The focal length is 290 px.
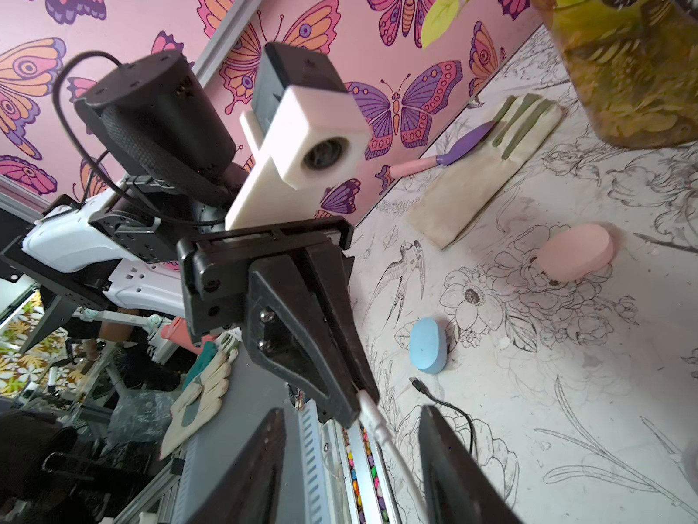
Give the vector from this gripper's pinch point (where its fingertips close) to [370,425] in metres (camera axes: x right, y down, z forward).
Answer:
(0.007, 0.012, 0.023)

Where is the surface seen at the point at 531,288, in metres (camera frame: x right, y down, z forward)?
(0.194, 0.026, 0.313)

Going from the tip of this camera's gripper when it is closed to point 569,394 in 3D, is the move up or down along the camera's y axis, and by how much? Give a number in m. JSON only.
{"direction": "down", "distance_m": 0.054}

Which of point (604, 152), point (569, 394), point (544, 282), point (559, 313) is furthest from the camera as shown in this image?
point (604, 152)

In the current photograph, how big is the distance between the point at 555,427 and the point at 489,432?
55mm

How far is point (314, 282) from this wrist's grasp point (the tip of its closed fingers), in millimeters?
69

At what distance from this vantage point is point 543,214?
34.4 cm

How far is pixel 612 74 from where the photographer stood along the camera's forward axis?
0.27 metres

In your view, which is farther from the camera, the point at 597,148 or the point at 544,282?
the point at 597,148

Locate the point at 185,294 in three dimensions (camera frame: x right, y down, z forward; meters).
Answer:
(-0.080, 0.015, 0.146)

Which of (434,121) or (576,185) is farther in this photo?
(434,121)

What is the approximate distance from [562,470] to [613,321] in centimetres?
12.1

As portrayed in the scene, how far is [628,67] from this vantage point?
25.3 centimetres

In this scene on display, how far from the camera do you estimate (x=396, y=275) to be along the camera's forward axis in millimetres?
479

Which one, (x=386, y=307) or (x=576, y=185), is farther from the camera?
(x=386, y=307)

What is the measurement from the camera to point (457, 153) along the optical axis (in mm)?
491

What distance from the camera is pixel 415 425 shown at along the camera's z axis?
0.33m

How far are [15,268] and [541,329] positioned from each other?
569mm

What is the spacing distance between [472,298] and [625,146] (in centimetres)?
21.8

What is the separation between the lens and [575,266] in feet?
0.89

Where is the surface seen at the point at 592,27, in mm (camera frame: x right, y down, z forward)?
(207, -186, 246)

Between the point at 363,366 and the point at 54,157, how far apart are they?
0.75m

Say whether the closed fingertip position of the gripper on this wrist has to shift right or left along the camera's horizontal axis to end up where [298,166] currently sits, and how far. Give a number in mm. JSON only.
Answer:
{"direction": "left", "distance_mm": 20}

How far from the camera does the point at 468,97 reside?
0.65m

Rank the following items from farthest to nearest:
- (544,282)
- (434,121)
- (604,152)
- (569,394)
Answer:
(434,121)
(604,152)
(544,282)
(569,394)

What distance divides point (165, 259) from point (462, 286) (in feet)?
1.06

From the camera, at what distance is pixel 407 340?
0.40 metres
